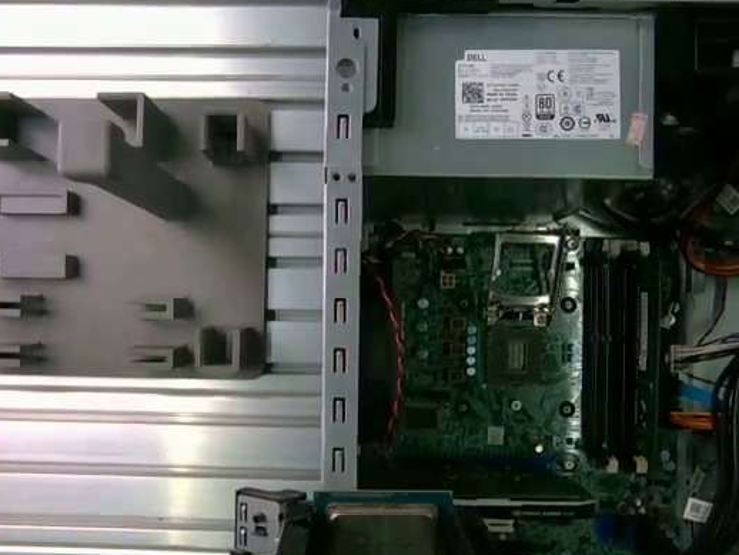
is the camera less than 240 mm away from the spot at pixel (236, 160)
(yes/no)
no
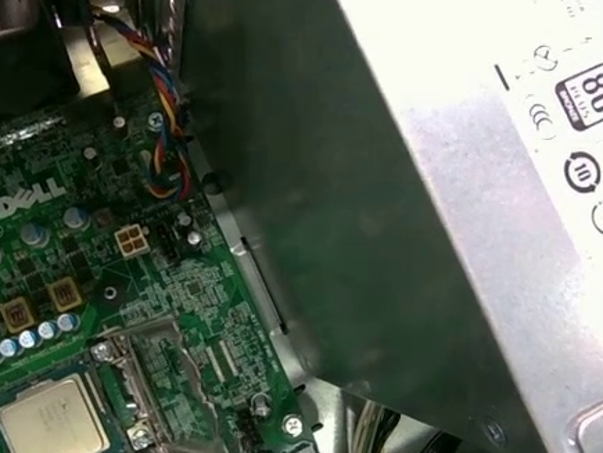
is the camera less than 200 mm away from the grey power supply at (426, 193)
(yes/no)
yes
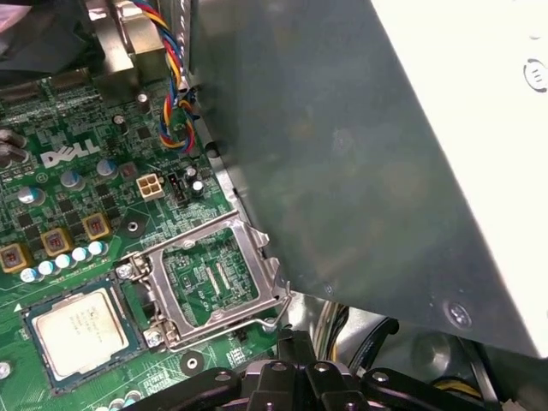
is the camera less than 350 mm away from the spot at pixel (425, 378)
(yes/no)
yes
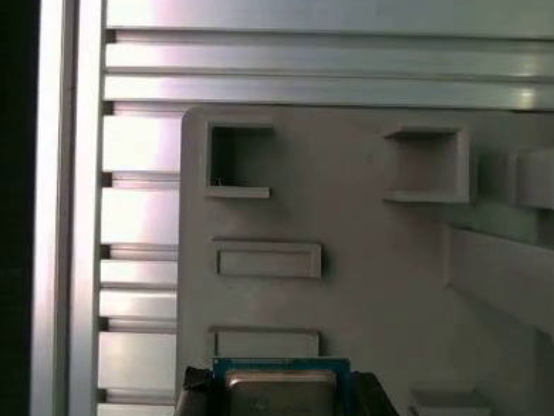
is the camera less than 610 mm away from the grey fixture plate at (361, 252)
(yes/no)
yes
